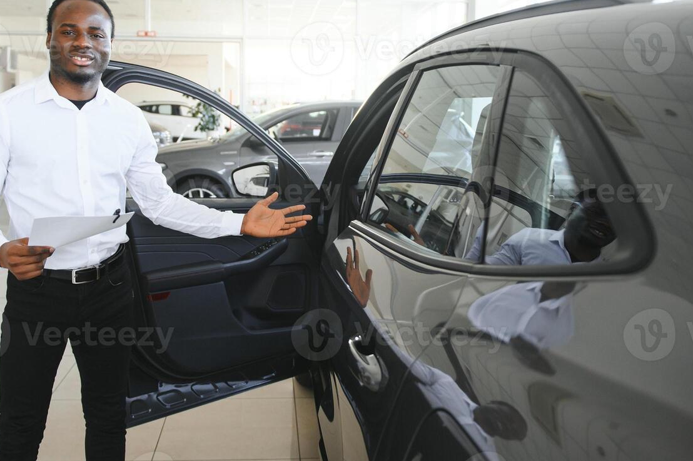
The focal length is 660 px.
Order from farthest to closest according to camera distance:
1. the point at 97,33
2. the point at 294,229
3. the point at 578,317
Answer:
the point at 294,229 → the point at 97,33 → the point at 578,317

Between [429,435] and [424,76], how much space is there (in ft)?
2.90

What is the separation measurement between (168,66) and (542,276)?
1126 centimetres

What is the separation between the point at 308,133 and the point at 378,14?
5.39 metres

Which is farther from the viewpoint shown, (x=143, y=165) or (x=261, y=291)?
(x=261, y=291)

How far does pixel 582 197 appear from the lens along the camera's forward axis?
85cm

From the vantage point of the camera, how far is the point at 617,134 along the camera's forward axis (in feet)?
2.57

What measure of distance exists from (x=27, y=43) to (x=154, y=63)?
78.0 inches

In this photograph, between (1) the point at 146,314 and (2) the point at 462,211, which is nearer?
(2) the point at 462,211

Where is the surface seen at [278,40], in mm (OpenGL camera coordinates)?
(-1165, 3242, -11111)

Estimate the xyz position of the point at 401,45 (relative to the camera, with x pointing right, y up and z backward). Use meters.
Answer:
(0.91, 3.07, -10.81)

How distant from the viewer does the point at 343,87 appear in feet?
36.9

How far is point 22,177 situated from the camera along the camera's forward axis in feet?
5.67

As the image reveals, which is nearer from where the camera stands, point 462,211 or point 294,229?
point 462,211

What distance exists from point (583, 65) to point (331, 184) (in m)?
1.37

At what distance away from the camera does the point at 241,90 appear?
11.1m

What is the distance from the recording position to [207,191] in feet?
20.1

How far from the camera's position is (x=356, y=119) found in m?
2.04

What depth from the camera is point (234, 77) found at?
11169 mm

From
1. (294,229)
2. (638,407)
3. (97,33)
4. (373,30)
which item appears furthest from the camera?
(373,30)

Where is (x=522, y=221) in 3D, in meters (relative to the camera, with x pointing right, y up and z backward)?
(0.26, 0.01, -0.97)

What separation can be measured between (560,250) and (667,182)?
0.19 metres

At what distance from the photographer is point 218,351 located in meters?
2.27
